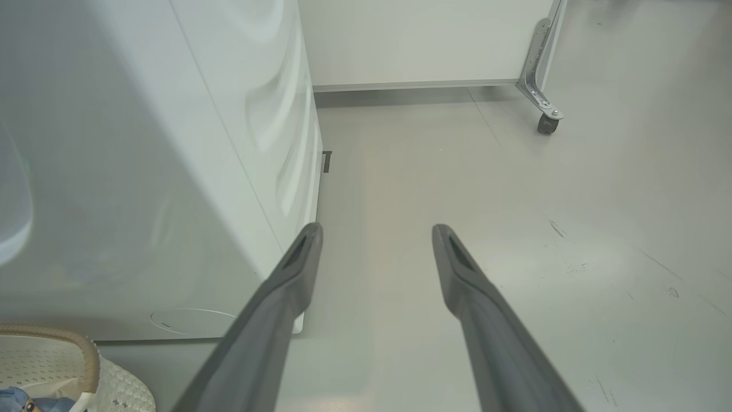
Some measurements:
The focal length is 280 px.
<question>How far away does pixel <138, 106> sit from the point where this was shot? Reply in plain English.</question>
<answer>125 mm or so.</answer>
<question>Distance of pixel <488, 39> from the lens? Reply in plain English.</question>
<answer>Around 672 mm.</answer>
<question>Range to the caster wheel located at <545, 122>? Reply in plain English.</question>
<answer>Roughly 682 mm from the viewpoint.</answer>
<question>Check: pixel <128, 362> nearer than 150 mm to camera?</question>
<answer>No.</answer>
